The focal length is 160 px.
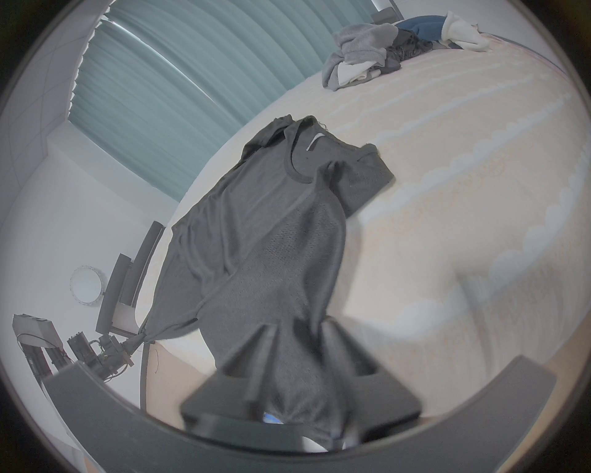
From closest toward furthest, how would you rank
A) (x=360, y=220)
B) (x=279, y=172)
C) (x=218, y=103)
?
(x=360, y=220) → (x=279, y=172) → (x=218, y=103)

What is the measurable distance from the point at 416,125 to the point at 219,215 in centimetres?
32.2

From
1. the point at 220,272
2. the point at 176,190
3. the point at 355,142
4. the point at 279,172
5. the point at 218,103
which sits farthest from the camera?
the point at 176,190

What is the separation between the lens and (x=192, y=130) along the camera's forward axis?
1357mm

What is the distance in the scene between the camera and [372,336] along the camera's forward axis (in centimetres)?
7.3

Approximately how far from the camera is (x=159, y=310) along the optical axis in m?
0.289

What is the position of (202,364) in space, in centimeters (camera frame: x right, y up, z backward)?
(-11.3, -15.5, -14.5)

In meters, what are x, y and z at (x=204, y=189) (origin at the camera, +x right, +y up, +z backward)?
(-0.353, 0.183, -0.557)

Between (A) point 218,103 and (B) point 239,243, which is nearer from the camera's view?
(B) point 239,243

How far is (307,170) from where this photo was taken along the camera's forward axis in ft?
0.597

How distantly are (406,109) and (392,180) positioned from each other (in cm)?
12.3

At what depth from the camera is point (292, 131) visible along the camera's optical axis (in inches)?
10.02

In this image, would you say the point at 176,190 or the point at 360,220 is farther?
the point at 176,190

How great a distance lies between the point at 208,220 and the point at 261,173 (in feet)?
0.506

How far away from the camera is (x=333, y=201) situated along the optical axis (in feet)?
0.429

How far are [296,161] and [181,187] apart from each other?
2.531 meters

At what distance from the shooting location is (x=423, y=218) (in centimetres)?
8.4

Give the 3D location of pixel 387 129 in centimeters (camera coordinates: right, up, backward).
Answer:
(10.1, 11.6, -13.9)

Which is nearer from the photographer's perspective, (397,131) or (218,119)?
(397,131)

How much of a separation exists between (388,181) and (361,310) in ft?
0.311

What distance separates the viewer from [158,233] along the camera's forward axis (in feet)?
5.992

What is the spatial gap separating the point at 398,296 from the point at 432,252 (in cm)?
3.2

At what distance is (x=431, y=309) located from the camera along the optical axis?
6.2 centimetres
